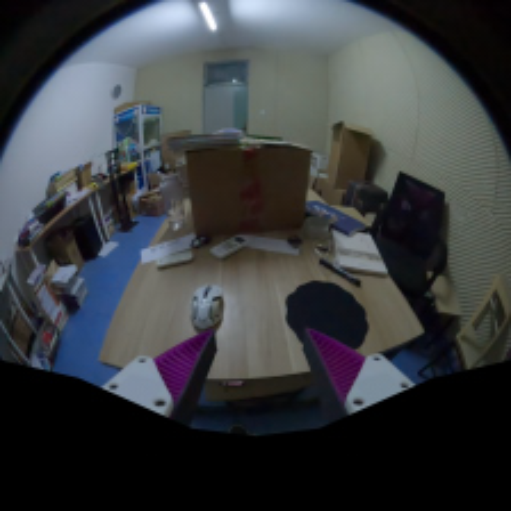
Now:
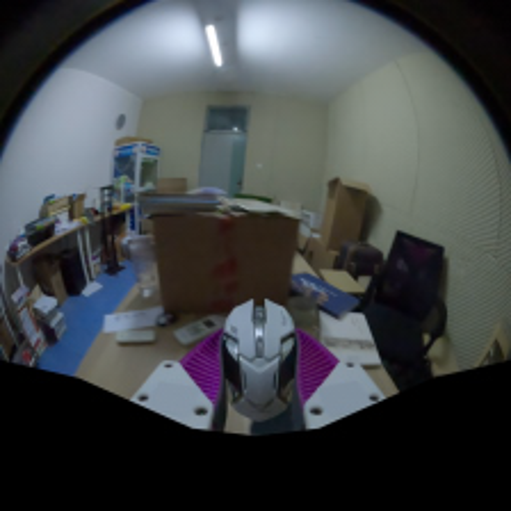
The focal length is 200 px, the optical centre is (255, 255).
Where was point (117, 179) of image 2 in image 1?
[120, 142]
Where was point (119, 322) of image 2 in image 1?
[155, 253]
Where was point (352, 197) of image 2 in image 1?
[356, 140]
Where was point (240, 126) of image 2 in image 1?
[240, 78]
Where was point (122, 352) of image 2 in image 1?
[162, 275]
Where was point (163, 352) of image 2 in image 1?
[201, 267]
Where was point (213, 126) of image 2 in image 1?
[212, 80]
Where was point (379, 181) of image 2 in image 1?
[382, 127]
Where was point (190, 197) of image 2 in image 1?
[214, 136]
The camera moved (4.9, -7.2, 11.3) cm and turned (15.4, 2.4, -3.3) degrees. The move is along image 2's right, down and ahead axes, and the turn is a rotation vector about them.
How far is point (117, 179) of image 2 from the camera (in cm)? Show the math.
Same point in image 1: (120, 142)
Lens distortion: too large to triangulate
Depth by eye ≈ 271.7 cm
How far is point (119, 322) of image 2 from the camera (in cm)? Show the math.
Same point in image 1: (155, 253)
Lens distortion: too large to triangulate
Depth by eye ≈ 48.0 cm
